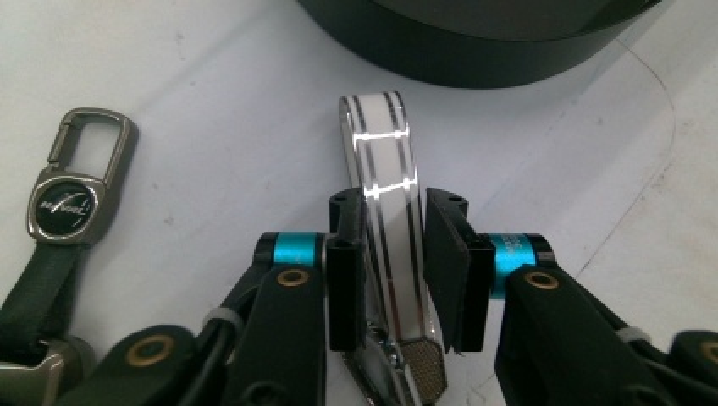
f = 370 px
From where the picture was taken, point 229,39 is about 124 mm away.
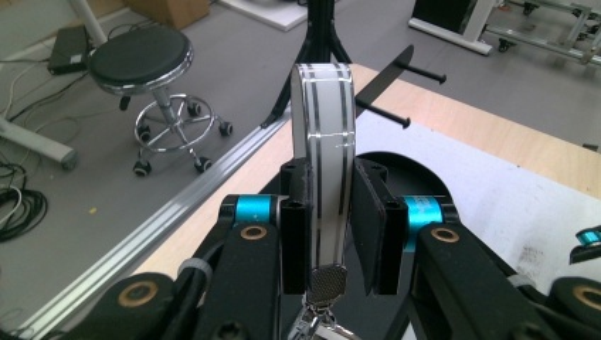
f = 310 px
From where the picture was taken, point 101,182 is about 1205 mm away.
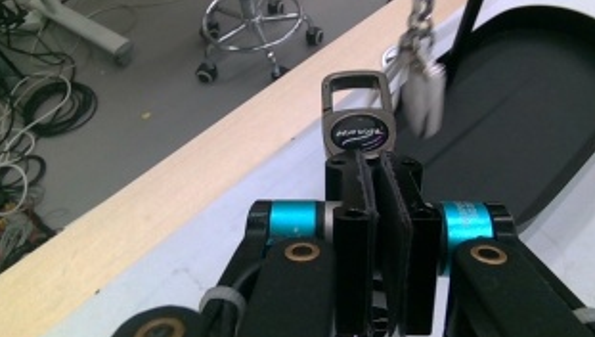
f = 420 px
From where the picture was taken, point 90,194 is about 1161 mm away.
